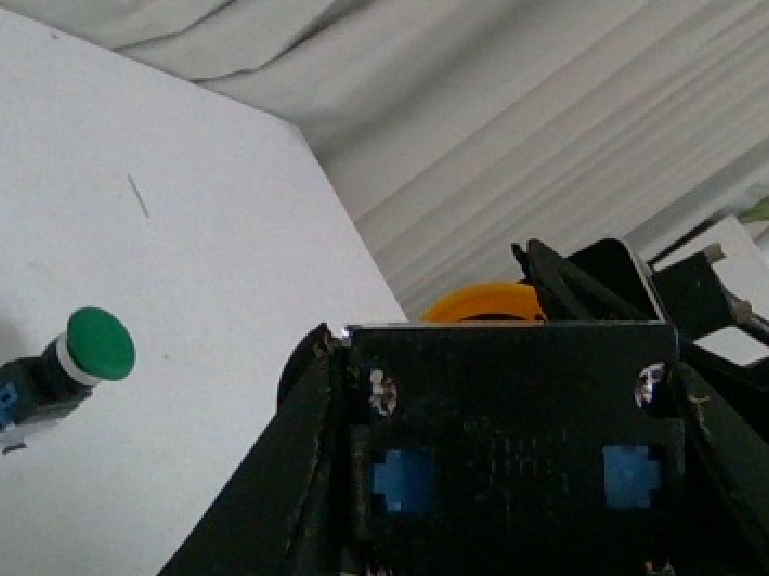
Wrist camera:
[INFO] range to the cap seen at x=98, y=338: 40 cm
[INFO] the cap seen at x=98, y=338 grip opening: 4 cm
